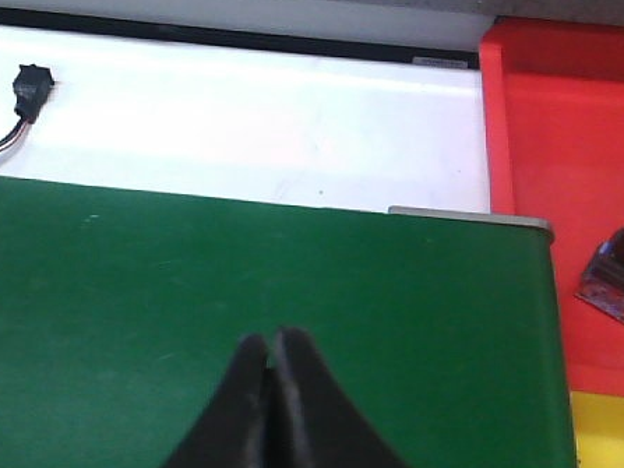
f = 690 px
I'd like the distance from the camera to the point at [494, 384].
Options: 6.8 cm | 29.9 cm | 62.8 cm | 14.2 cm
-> 29.9 cm
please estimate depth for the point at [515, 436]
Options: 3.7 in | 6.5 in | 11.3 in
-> 11.3 in
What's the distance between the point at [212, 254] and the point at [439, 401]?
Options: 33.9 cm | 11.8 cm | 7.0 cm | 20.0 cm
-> 11.8 cm
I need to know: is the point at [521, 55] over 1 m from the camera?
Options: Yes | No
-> No
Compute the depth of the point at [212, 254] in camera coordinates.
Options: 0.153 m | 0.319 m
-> 0.319 m
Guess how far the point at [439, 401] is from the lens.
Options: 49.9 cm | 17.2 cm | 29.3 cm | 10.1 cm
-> 29.3 cm
